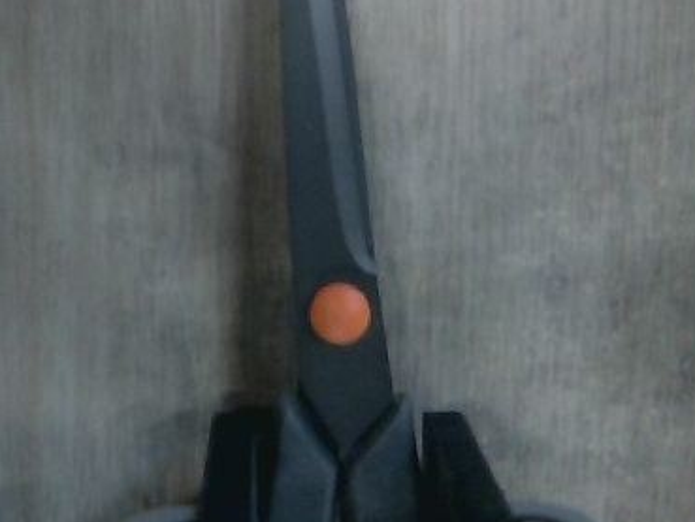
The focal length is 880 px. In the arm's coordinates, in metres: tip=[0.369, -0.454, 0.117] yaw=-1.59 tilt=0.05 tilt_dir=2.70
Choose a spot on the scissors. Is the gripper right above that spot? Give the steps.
Scissors: pixel (321, 504)
Going straight down, the gripper lands at: (338, 463)
Offset right in the image ≈ -0.003 m
Offset up in the image ≈ 0.001 m
Image right, in the arm's axes = (cos(yaw), sin(yaw)) = (cos(-1.59), sin(-1.59)) = (-0.019, -1.000)
Image up, in the arm's axes = (-sin(yaw), cos(yaw)) = (1.000, -0.019)
Move = offset right × image right + offset up × image up = -0.003 × (-0.019, -1.000) + 0.001 × (1.000, -0.019) = (0.001, 0.003) m
New position = tip + move = (0.369, -0.454) + (0.001, 0.003) = (0.370, -0.451) m
Length of the move = √(0.001² + 0.003²) = 0.003 m
Lined up (within 0.02 m)? 0.003 < 0.02, so yes
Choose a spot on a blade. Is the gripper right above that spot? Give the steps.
Blade: pixel (341, 379)
Going straight down, the gripper lands at: (338, 463)
Offset right in the image ≈ 0.001 m
Offset up in the image ≈ 0.021 m
Image right, in the arm's axes = (cos(yaw), sin(yaw)) = (cos(-1.59), sin(-1.59)) = (-0.019, -1.000)
Image up, in the arm's axes = (-sin(yaw), cos(yaw)) = (1.000, -0.019)
Move = offset right × image right + offset up × image up = 0.001 × (-0.019, -1.000) + 0.021 × (1.000, -0.019) = (0.021, -0.001) m
New position = tip + move = (0.369, -0.454) + (0.021, -0.001) = (0.390, -0.455) m
Length of the move = √(0.021² + (-0.001)²) = 0.021 m
Lined up (within 0.02 m)? 0.021 ≥ 0.02, so no
